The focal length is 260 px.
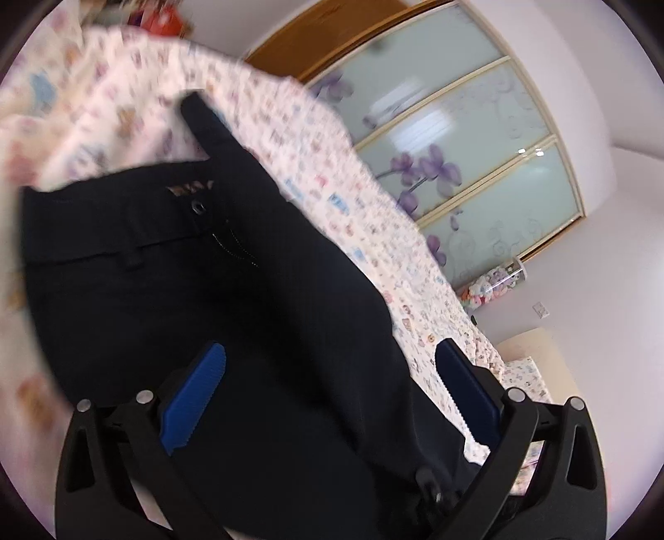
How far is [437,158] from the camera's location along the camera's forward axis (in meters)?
1.861

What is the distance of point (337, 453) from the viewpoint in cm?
17.6

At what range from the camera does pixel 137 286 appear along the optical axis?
12.4 cm

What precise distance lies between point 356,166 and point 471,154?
1.547 meters

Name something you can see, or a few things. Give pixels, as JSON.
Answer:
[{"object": "flower-print bedsheet", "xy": [124, 103]}]

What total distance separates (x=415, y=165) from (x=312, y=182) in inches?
71.03

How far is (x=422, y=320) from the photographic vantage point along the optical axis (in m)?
0.580

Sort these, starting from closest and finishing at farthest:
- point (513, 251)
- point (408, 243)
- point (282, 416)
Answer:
point (282, 416) < point (408, 243) < point (513, 251)

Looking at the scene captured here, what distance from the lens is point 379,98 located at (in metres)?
1.744

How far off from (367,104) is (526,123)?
147.3 centimetres

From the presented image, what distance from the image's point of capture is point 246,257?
0.717 ft

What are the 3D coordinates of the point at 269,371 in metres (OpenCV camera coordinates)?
(-0.047, 0.077, 0.182)

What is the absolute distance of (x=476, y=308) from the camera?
2.015 metres

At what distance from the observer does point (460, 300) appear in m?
2.070

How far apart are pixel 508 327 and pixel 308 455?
6.858ft

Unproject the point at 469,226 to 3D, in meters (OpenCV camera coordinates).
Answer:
(1.242, -0.402, 2.043)

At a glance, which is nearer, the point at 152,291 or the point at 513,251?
the point at 152,291

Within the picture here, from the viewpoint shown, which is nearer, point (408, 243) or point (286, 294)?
point (286, 294)
